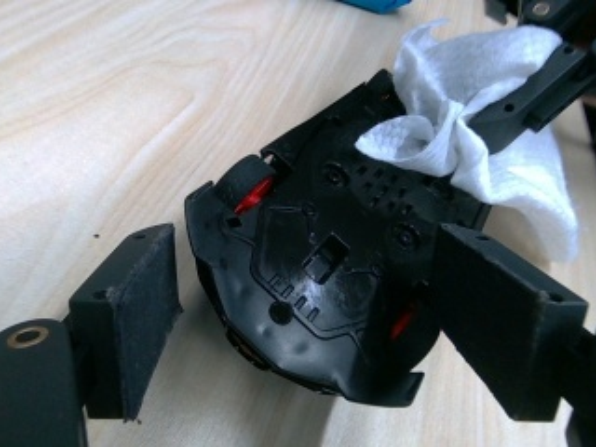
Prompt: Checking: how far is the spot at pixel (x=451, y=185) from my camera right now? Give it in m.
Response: 0.122 m.

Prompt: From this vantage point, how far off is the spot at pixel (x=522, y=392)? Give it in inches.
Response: 2.7 in.

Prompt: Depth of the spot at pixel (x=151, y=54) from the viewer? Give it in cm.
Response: 17.0 cm.

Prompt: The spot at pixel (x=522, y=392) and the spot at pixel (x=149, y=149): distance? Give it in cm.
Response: 12.9 cm.

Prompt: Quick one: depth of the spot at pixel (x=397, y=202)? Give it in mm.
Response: 108 mm.

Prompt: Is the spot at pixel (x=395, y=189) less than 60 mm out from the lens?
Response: Nope.

